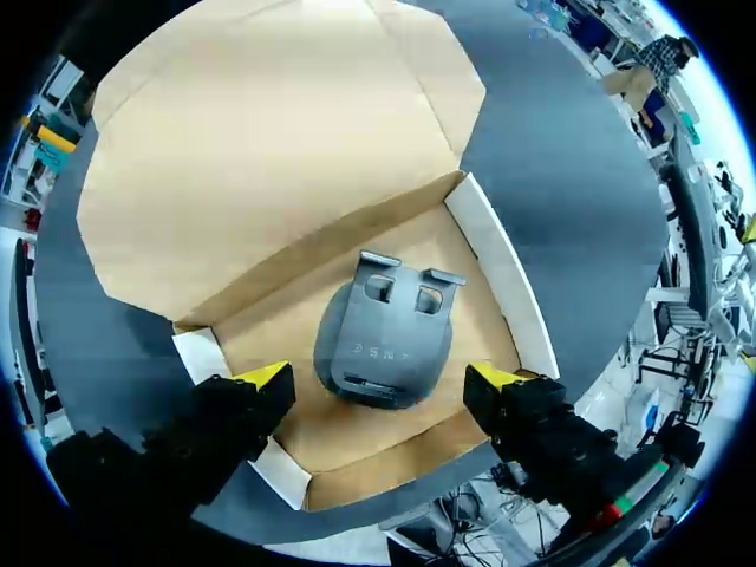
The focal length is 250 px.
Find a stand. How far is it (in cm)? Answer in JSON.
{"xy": [382, 338], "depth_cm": 12.9}
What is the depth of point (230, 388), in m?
0.067
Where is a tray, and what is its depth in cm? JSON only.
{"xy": [490, 265], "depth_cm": 14.4}
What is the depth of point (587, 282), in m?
0.170
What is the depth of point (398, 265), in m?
0.129
